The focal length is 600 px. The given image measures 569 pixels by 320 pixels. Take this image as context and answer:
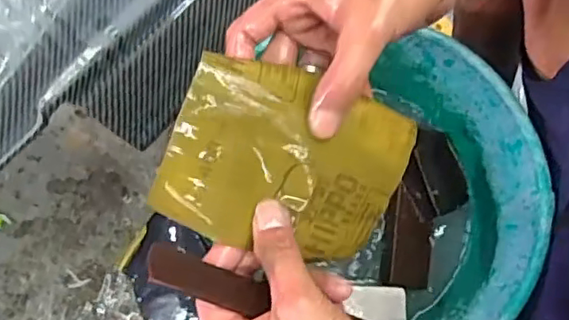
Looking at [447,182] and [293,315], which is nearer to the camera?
[293,315]

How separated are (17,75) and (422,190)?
1.172 feet

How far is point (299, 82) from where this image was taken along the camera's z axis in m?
0.346

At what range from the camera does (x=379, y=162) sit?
0.359 m

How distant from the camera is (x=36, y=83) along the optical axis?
1.369ft

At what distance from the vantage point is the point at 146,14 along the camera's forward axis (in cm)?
43.3

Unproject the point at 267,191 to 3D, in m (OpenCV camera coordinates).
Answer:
(-0.010, 0.018, 0.338)

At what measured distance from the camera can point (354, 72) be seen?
323 mm

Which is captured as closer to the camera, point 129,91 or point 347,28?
point 347,28

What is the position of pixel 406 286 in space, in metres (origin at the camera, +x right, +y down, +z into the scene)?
(0.113, 0.117, 0.558)

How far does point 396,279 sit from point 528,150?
0.175 m

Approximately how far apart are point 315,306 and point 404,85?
311 mm

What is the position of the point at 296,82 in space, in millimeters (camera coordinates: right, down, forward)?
(7, -44, 345)

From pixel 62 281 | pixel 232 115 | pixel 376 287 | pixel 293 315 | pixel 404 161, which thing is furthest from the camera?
pixel 62 281

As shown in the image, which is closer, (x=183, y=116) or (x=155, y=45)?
(x=183, y=116)

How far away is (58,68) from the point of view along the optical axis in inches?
16.57

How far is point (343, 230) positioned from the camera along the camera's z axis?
1.181 ft

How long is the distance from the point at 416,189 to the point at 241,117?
0.933 ft

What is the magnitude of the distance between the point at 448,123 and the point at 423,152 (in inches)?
1.39

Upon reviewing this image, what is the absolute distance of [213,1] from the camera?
1.554 feet

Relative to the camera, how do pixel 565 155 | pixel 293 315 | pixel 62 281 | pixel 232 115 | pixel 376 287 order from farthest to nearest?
pixel 62 281
pixel 376 287
pixel 565 155
pixel 232 115
pixel 293 315

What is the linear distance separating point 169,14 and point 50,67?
92 mm

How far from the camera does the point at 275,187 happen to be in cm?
34.0
